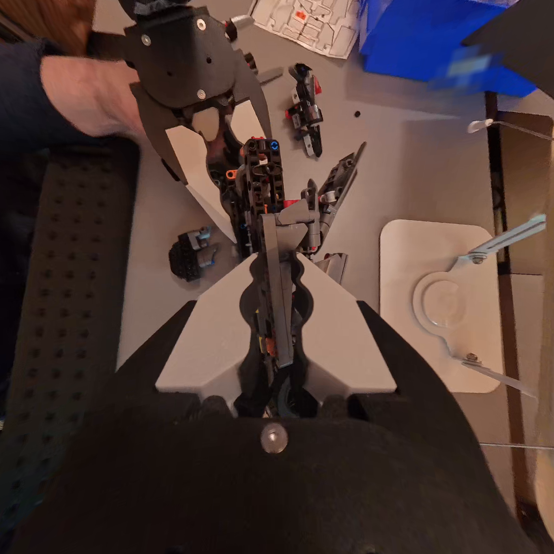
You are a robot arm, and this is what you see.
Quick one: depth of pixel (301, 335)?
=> approx. 79 millimetres
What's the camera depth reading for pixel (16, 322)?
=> approx. 314 millimetres
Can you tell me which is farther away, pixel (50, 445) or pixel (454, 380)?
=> pixel (454, 380)
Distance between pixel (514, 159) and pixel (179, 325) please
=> approx. 517 millimetres
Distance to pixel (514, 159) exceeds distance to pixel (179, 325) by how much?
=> approx. 271 millimetres
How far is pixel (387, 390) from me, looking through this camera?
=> approx. 63 millimetres
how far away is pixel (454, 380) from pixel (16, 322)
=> approx. 588 millimetres
